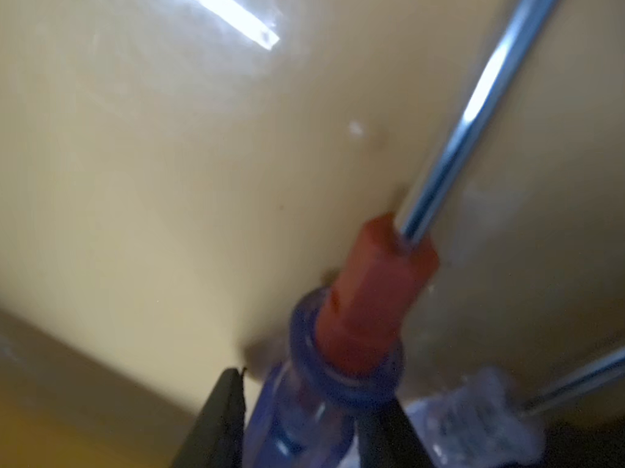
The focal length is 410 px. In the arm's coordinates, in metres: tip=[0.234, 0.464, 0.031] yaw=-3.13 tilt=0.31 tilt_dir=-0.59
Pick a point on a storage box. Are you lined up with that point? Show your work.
Storage box: pixel (85, 138)
Spot straight below the gripper: (291, 408)
Offset right in the picture ≈ -0.040 m
Offset up in the picture ≈ 0.058 m
Picture right, in the arm's axes = (cos(yaw), sin(yaw)) = (cos(-3.13), sin(-3.13)) = (-1.000, -0.012)
Picture up, in the arm's axes = (-sin(yaw), cos(yaw)) = (0.012, -1.000)
Move = offset right × picture right + offset up × picture up = -0.040 × (-1.000, -0.012) + 0.058 × (0.012, -1.000) = (0.041, -0.058) m
New position = tip + move = (0.234, 0.464) + (0.041, -0.058) = (0.275, 0.406) m
Distance to move = √(0.041² + (-0.058)²) = 0.071 m
Lined up (within 0.02 m)? 0.071 ≥ 0.02, so no
